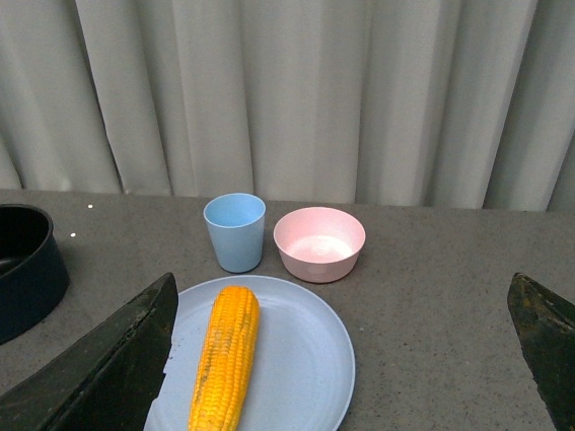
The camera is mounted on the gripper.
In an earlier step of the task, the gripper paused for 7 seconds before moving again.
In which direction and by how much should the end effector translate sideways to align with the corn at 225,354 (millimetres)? 78 to the left
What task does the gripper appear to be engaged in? Handling food and tableware on a table
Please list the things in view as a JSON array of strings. ["ear of corn", "plate", "blue cup", "pink bowl", "black container", "table", "curtain", "gripper jaws"]
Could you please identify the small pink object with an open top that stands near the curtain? It is a pink bowl.
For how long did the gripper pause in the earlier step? 7 seconds
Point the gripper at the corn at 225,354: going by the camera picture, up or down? down
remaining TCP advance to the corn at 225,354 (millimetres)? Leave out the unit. 167
